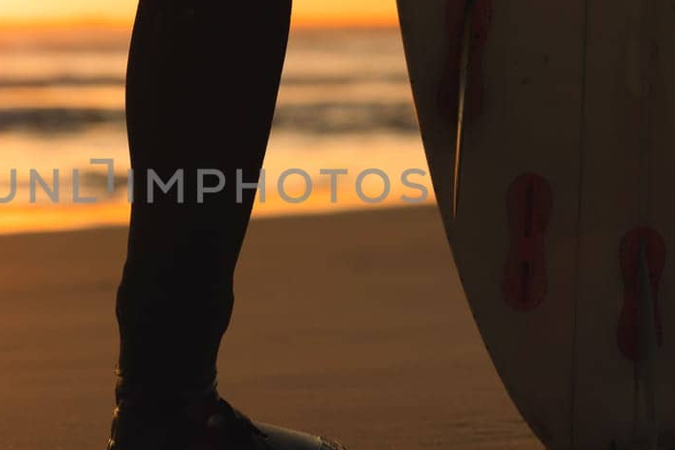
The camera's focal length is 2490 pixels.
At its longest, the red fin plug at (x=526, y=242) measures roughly 0.15 meters.
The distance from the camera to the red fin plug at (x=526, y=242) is 2.65 meters.
